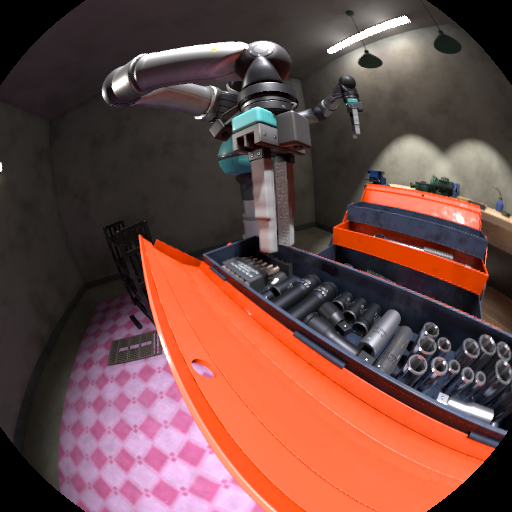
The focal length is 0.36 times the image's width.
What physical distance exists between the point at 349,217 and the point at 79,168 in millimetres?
2952

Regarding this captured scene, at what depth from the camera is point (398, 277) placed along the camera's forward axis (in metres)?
0.344

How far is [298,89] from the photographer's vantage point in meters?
2.120

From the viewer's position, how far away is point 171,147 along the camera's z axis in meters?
1.900

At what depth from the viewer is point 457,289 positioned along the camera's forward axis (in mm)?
216

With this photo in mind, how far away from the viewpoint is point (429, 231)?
0.293 m

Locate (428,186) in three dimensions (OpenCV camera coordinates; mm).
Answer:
(1242, -501, 853)

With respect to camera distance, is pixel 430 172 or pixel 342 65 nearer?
pixel 430 172

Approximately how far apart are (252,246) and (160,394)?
1101mm

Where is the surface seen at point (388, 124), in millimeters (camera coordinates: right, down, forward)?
(1428, -1417, 1271)

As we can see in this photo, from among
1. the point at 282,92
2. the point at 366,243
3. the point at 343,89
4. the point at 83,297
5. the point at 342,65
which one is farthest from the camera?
the point at 83,297

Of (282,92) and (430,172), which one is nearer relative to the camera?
(282,92)

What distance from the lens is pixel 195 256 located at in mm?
2543

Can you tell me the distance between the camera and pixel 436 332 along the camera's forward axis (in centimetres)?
9.0

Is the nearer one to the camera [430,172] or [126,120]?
[430,172]

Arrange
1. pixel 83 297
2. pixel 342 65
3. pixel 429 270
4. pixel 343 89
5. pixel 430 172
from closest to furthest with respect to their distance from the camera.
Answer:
pixel 429 270 → pixel 343 89 → pixel 430 172 → pixel 342 65 → pixel 83 297

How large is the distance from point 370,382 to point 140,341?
1555mm

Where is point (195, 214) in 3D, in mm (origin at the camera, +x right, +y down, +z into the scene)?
(-810, -556, 2350)

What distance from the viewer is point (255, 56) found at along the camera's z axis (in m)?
0.116

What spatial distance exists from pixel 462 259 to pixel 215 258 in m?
0.543

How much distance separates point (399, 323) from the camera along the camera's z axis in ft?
0.457

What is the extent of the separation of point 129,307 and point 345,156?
3179 millimetres

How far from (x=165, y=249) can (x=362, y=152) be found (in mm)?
2453
